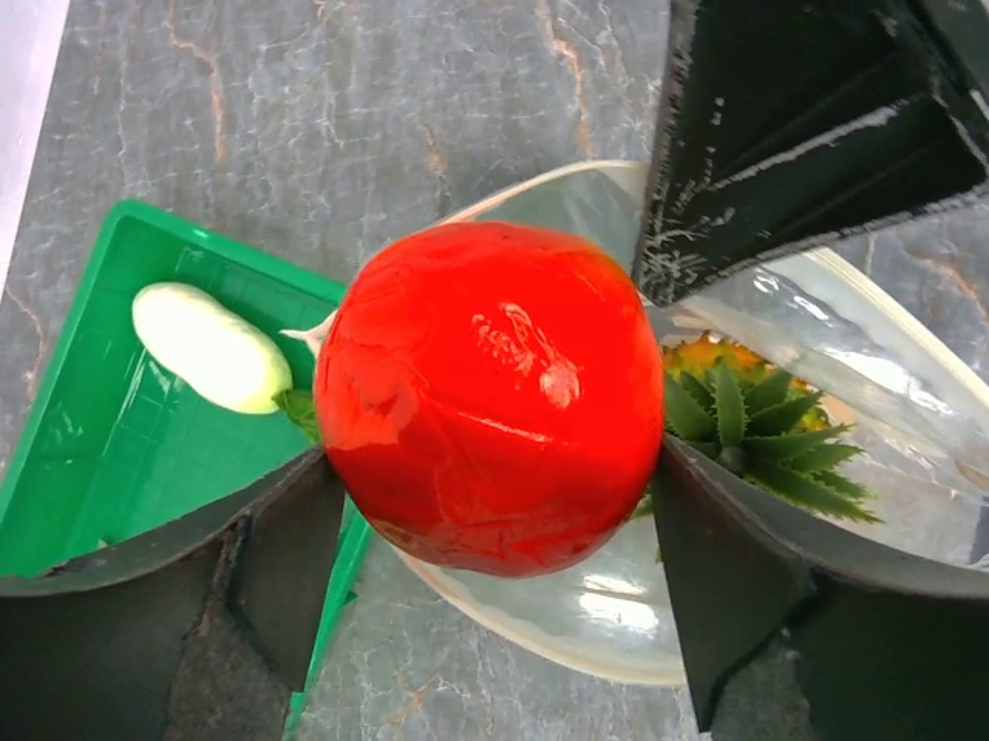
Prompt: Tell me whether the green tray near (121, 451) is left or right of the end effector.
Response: Left

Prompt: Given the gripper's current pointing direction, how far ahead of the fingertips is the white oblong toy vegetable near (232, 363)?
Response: 16.8 centimetres

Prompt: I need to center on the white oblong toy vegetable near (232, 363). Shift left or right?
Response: Left

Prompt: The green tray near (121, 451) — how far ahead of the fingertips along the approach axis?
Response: 16.1 centimetres

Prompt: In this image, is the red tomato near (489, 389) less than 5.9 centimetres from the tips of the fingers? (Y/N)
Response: Y

